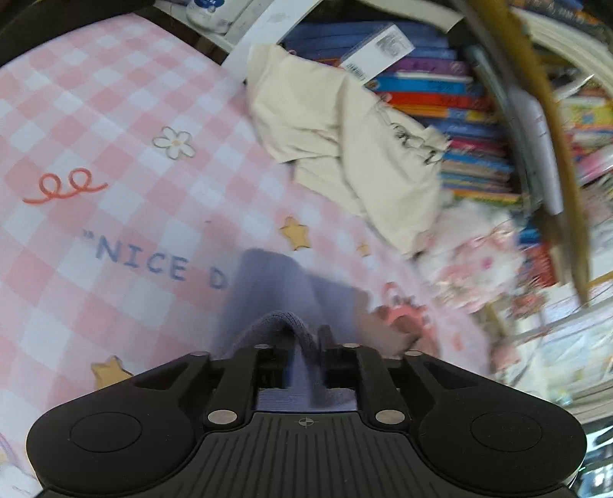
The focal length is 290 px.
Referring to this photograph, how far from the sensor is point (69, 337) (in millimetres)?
115

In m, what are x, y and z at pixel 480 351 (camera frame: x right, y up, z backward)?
(0.416, -0.209, -0.578)

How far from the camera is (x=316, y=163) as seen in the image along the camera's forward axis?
1.028 feet

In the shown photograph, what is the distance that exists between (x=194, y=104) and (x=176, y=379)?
0.265 metres

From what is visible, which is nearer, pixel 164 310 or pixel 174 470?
pixel 174 470

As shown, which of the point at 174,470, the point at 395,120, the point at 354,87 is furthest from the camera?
the point at 395,120

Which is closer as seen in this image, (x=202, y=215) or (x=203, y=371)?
(x=203, y=371)

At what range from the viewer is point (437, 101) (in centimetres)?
34.9

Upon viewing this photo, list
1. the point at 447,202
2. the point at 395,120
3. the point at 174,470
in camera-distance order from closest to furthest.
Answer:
the point at 174,470, the point at 395,120, the point at 447,202

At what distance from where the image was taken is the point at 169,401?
0.062m

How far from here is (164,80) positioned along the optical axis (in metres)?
0.221

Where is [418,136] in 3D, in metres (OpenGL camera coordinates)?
(0.162, 0.187, -0.365)

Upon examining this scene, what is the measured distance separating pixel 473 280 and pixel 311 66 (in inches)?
15.25

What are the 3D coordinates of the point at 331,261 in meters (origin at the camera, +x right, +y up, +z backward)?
(0.025, 0.004, -0.297)

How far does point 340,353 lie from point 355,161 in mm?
281

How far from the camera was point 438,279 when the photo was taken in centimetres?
42.5

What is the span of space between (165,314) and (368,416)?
0.481 ft

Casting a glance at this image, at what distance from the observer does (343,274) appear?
30.3 cm

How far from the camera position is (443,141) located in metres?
0.378

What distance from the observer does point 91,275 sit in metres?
0.137

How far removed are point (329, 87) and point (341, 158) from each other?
8.9 cm

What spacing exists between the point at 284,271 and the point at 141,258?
118 mm

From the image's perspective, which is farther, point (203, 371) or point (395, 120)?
point (395, 120)
